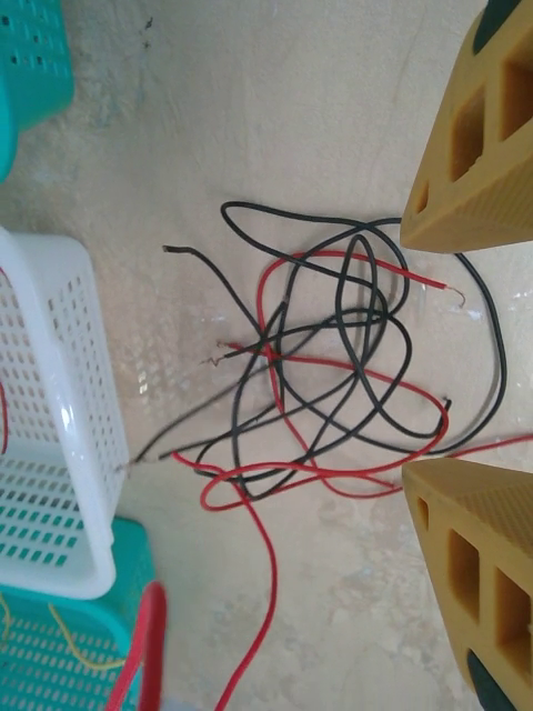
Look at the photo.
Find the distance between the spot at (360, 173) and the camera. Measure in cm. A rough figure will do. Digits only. 24
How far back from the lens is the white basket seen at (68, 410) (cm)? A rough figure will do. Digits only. 22
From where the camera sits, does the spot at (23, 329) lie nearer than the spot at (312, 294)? No.
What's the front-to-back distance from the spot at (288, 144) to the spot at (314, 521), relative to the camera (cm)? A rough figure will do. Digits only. 13
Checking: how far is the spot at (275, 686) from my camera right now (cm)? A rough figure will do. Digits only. 50
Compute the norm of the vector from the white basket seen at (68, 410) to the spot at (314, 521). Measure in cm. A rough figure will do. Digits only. 23
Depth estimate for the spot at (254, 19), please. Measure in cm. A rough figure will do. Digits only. 22
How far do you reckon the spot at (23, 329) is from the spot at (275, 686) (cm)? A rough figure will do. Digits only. 48
